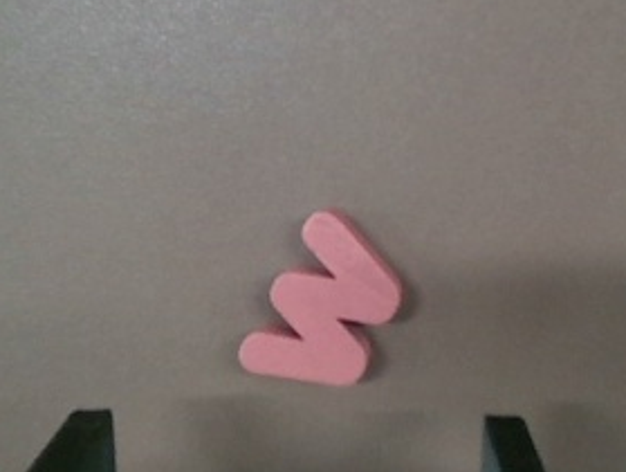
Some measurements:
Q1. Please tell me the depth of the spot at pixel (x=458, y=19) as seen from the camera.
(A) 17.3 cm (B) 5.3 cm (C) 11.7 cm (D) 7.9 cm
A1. A

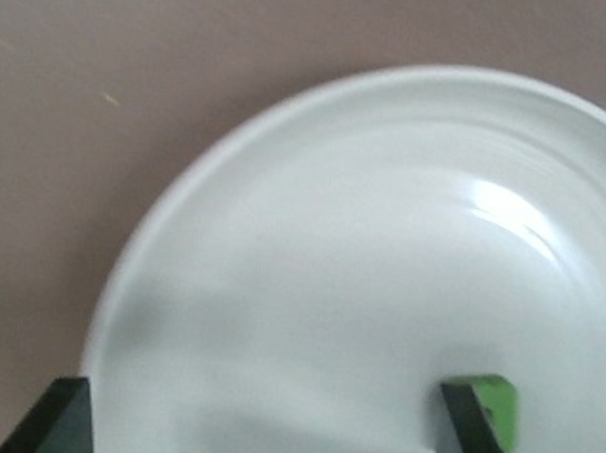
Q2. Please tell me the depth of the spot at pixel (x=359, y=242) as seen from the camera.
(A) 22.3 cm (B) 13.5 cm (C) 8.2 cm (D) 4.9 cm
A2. A

